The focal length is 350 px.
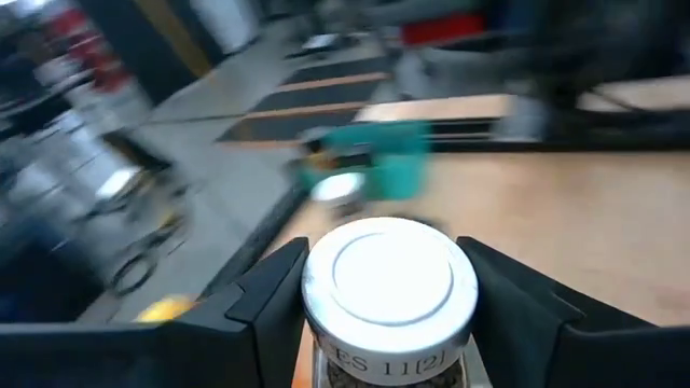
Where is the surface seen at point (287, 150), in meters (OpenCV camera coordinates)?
(-0.463, -0.360, 2.680)

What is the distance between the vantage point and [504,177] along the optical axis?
47.8cm

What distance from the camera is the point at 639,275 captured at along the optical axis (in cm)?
32.0

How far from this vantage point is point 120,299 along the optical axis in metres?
2.000

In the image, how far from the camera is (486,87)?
7.436 feet

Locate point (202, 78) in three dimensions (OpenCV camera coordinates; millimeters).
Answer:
(-2146, -1758, 5122)

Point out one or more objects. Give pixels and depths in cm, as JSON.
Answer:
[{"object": "white-lid spice jar", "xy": [389, 296], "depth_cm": 8.3}]

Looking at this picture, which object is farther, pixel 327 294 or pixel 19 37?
pixel 19 37

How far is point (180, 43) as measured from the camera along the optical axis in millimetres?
4802

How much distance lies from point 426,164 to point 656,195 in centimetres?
27.4

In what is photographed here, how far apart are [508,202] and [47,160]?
3.349 m

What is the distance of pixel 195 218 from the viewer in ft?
7.862

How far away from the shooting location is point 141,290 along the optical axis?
198.9 cm

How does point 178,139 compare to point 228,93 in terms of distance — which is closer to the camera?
point 178,139

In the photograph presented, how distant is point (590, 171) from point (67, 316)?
2503 millimetres

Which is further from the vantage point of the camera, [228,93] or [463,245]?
[228,93]

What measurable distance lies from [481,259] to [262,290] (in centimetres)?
5.4

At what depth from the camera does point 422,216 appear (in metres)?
0.478
